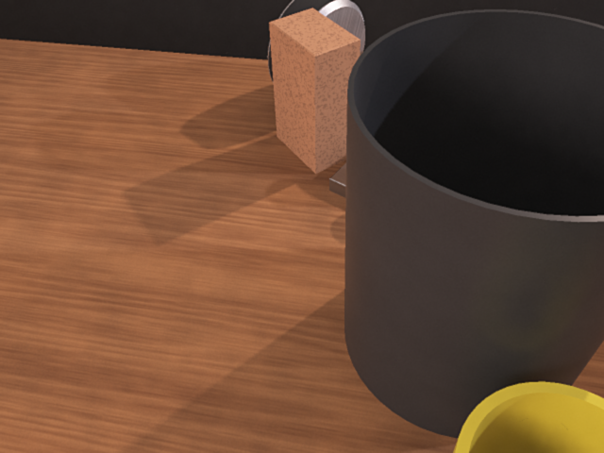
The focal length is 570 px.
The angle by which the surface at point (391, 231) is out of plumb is 1 deg.
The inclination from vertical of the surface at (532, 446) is 8 deg.
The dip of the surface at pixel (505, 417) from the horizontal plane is 88 deg.
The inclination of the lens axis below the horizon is 46 deg.
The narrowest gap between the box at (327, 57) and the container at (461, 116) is 9.1 centimetres.
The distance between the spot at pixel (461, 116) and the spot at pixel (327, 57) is 10.3 centimetres.
